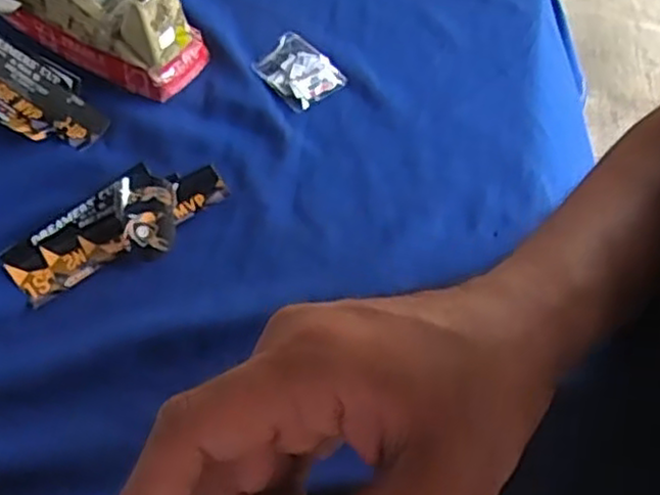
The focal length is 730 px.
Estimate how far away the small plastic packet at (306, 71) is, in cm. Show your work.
Endpoints: (281, 35), (340, 90)
Actual size ≈ 7.5 cm
Size in the image = sqrt((340 - 281)^2 + (90 - 35)^2) = 81 px
Distance = focal length * actual size / size in the image = 730 * 7.5 / 81 = 67.6 cm
